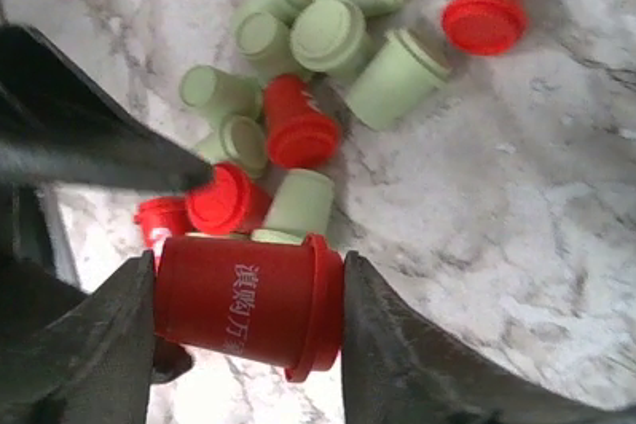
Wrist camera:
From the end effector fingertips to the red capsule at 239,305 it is 0.6 inches.
